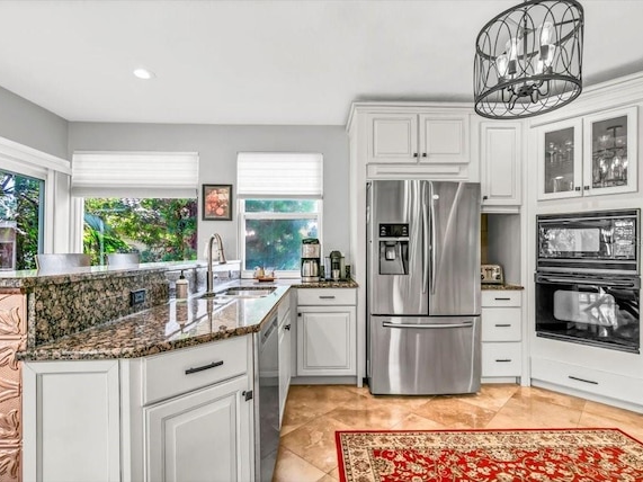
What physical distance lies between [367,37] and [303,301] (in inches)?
77.4

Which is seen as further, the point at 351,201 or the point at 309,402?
the point at 351,201

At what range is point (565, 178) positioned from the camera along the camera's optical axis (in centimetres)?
269

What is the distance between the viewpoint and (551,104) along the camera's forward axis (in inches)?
112

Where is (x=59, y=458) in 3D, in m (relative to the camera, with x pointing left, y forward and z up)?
(0.79, 1.05, -0.66)

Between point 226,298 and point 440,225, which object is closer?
point 226,298

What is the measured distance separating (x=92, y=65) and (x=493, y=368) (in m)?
3.91

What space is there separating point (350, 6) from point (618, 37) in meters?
1.70

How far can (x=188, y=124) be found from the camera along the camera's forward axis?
361 centimetres

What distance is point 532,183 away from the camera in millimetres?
2859

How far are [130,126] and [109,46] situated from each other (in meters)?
1.47

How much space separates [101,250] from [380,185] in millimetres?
3075

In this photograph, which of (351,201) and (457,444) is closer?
(457,444)

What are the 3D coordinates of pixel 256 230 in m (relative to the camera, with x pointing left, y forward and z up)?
(0.70, 3.69, 0.11)

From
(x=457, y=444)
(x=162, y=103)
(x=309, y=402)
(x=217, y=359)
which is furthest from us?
(x=162, y=103)

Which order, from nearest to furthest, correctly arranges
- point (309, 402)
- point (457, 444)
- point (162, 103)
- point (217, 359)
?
point (217, 359)
point (457, 444)
point (309, 402)
point (162, 103)

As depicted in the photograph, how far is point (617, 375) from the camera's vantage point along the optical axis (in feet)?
8.07

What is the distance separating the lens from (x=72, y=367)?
1050 mm

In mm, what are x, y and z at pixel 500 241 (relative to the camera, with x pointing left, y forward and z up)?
(-1672, 3160, -6)

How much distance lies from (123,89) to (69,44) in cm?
62

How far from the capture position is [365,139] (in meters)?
2.89

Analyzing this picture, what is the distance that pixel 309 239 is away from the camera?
334 centimetres

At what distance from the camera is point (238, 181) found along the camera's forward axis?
3.60 meters
